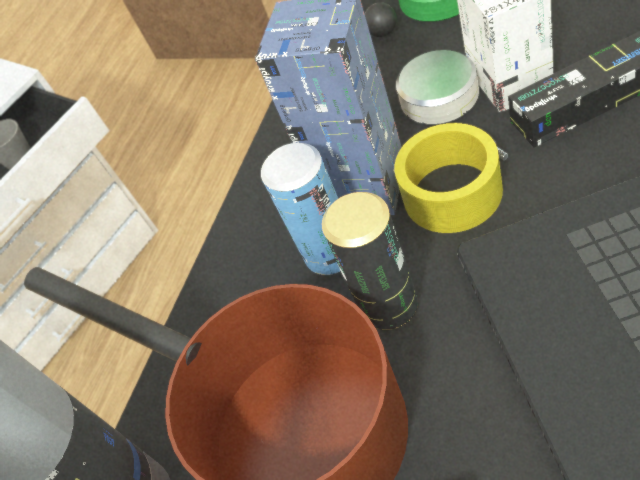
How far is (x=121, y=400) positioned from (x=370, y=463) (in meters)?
1.258

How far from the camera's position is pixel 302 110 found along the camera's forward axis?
61.8cm

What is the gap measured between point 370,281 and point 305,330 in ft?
0.287

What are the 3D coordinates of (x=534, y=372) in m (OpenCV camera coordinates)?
(0.167, 0.103, 0.566)

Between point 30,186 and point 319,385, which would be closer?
point 319,385

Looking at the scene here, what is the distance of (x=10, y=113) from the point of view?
1595 mm

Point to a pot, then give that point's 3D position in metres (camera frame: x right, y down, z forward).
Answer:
[268, 384], at (-0.045, 0.127, 0.636)

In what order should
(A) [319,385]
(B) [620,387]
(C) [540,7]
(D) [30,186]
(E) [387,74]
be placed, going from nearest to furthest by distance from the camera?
1. (B) [620,387]
2. (A) [319,385]
3. (C) [540,7]
4. (E) [387,74]
5. (D) [30,186]

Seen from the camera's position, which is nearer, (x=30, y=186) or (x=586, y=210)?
(x=586, y=210)

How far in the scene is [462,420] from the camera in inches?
22.52

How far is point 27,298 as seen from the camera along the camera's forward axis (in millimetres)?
1652

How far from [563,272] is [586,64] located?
22.9 cm

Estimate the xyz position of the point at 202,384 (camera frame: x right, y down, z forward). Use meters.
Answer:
(-0.096, 0.118, 0.594)

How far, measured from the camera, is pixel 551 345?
576 millimetres

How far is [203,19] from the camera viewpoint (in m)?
2.200

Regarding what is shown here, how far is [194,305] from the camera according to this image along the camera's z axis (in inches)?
28.23

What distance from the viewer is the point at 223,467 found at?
601 millimetres

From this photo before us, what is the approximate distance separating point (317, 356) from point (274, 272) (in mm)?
111
